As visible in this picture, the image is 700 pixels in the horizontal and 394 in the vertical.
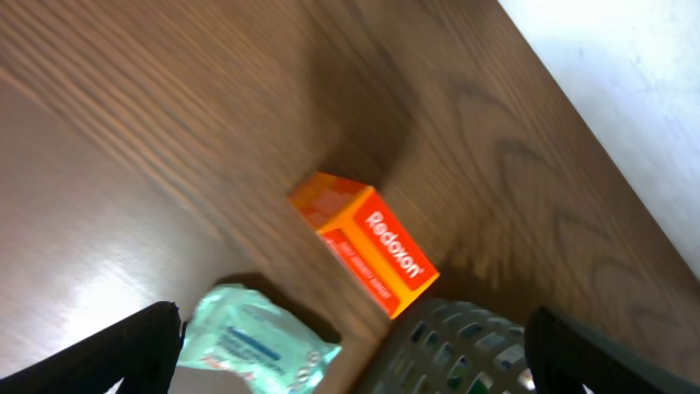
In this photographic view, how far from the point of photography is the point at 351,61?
1.057 ft

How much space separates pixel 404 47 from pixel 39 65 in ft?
0.95

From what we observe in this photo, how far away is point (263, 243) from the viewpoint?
0.32 m

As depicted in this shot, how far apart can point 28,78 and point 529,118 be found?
0.45 meters

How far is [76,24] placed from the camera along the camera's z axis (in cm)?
25.6

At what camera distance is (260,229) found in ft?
1.03

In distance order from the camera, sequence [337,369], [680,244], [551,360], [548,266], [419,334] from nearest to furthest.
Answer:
[551,360]
[419,334]
[337,369]
[548,266]
[680,244]

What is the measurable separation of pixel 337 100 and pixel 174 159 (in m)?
0.15

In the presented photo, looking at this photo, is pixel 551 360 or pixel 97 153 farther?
pixel 97 153

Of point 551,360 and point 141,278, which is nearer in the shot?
point 551,360

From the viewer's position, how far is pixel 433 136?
1.166 ft

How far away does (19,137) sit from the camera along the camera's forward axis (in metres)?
0.25

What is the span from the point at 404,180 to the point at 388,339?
16.5 centimetres

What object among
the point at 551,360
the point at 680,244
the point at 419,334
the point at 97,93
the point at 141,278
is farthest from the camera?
the point at 680,244

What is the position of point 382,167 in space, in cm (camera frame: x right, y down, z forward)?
(2.8, -2.9, 34.2)

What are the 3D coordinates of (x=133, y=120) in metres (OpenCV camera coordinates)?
(-0.170, -0.060, 0.274)

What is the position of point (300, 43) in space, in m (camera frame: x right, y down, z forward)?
(-0.046, -0.134, 0.306)

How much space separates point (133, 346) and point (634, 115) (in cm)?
46.0

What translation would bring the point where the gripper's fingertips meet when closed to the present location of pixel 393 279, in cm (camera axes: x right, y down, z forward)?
(2.3, 1.1, 9.9)

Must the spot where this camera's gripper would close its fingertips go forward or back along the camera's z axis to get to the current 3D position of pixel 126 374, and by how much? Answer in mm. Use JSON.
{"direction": "back", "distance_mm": 19}

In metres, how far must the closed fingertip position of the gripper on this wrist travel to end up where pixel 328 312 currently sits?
0.26

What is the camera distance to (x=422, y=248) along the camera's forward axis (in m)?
0.36

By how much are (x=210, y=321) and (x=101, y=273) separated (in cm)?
9.3

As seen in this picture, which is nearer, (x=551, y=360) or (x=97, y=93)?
(x=551, y=360)

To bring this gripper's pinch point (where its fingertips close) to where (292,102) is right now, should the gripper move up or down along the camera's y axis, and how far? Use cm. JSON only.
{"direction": "up", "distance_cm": 11.7}

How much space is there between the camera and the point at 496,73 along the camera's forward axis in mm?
371

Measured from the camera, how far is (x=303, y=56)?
0.31 meters
